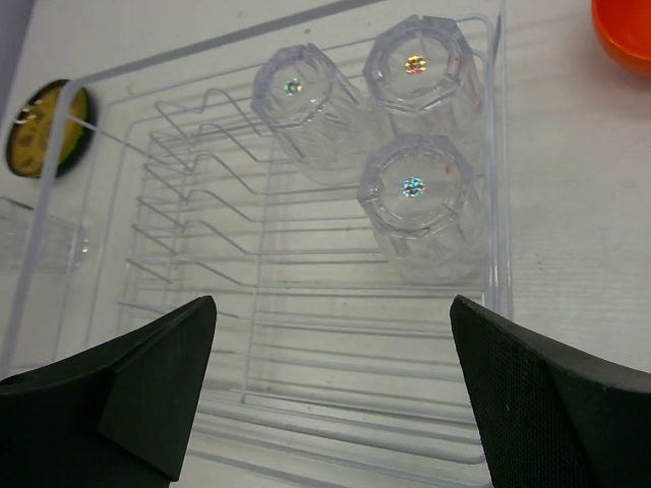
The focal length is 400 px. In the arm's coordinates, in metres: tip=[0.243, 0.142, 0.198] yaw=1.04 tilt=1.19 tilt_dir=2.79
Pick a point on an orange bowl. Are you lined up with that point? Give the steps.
Orange bowl: pixel (623, 20)
Where the gripper would land, going straight down: (430, 332)
Gap right in the picture ~ 0.155 m
Gap up in the picture ~ 0.208 m
Picture right, in the arm's axes = (cos(yaw), sin(yaw)) = (cos(1.04), sin(1.04)) = (0.506, 0.862)
Picture up, in the arm's axes = (-sin(yaw), cos(yaw)) = (-0.862, 0.506)
Move = gap right * picture right + gap up * picture up = 0.155 * (0.506, 0.862) + 0.208 * (-0.862, 0.506) = (-0.101, 0.239) m
New position = tip + move = (0.243, 0.142) + (-0.101, 0.239) = (0.142, 0.381) m
Distance to move = sqrt((-0.101)**2 + 0.239**2) = 0.259 m
Lined up (within 0.02 m)? 0.259 >= 0.02, so no
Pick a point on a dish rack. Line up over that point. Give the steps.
Dish rack: pixel (336, 388)
Where the gripper would land, going straight down: (430, 332)
Gap right in the picture ~ -0.079 m
Gap up in the picture ~ -0.044 m
Picture right, in the arm's axes = (cos(yaw), sin(yaw)) = (cos(1.04), sin(1.04)) = (0.506, 0.862)
Picture up, in the arm's axes = (-sin(yaw), cos(yaw)) = (-0.862, 0.506)
Move = gap right * picture right + gap up * picture up = -0.079 * (0.506, 0.862) + (-0.044) * (-0.862, 0.506) = (-0.002, -0.090) m
New position = tip + move = (0.243, 0.142) + (-0.002, -0.090) = (0.241, 0.052) m
Distance to move = sqrt((-0.002)**2 + (-0.090)**2) = 0.090 m
Lined up before the move (within 0.02 m)? 0.090 >= 0.02, so no
